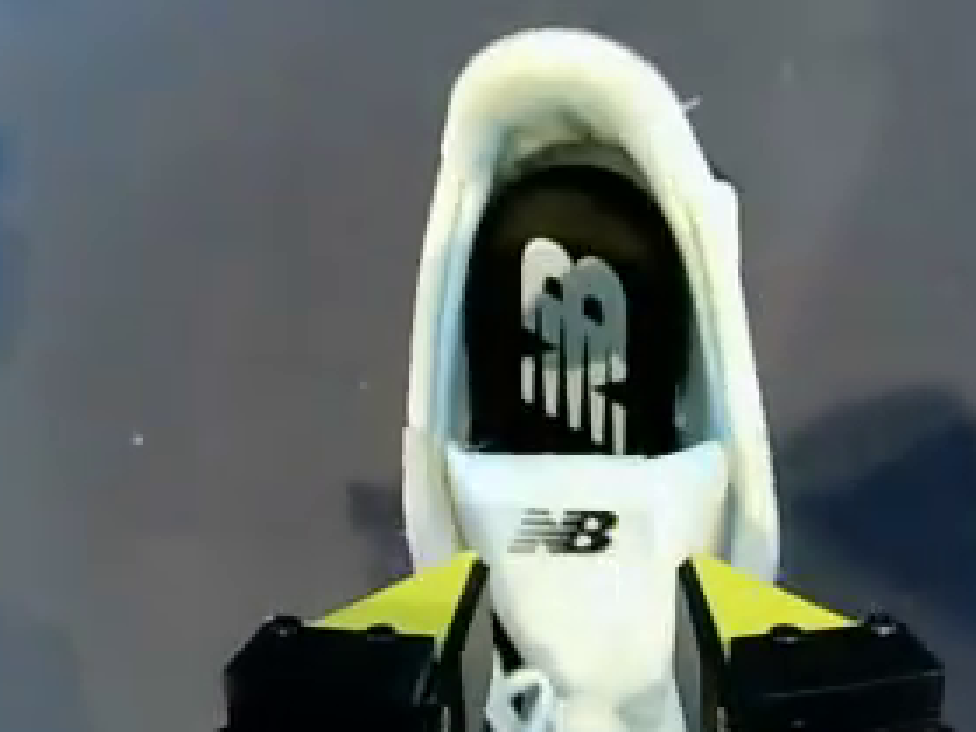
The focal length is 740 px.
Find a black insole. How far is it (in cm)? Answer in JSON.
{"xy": [578, 292], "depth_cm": 20.3}
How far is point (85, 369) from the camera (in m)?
0.25
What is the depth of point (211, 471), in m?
0.24
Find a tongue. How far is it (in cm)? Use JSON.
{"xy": [578, 537], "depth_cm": 14.0}
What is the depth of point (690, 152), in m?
0.15
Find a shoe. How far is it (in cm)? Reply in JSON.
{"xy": [585, 436], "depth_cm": 20.4}
